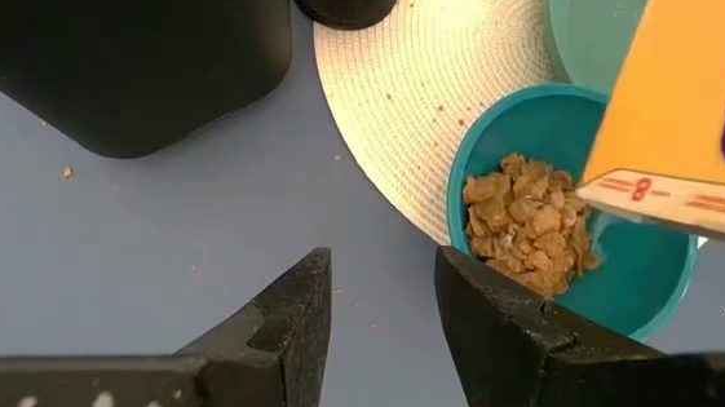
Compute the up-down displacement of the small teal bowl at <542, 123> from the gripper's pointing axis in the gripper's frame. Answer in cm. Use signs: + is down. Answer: -0.5
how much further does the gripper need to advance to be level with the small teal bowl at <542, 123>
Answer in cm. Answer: 17.0
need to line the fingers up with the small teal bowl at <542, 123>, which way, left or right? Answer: right
